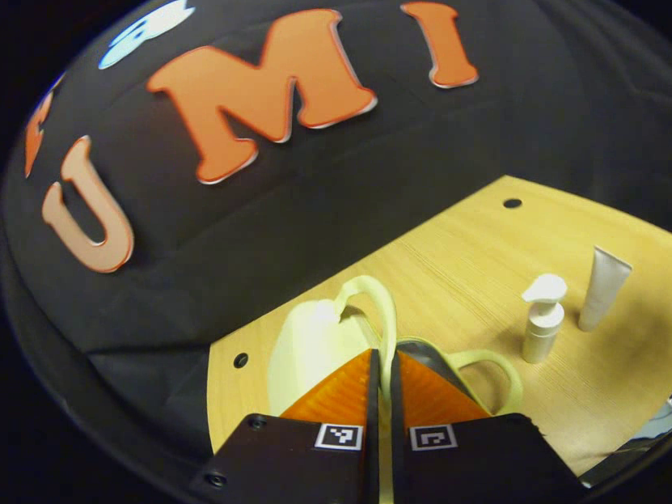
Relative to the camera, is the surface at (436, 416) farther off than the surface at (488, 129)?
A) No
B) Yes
A
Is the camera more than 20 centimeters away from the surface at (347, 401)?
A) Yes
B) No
B
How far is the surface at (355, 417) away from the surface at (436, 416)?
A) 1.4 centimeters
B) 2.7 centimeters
B
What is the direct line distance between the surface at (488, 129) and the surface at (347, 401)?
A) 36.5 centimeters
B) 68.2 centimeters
B
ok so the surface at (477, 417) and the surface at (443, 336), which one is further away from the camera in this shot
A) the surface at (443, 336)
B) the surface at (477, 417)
A
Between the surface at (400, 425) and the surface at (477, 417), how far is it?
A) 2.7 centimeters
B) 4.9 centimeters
A
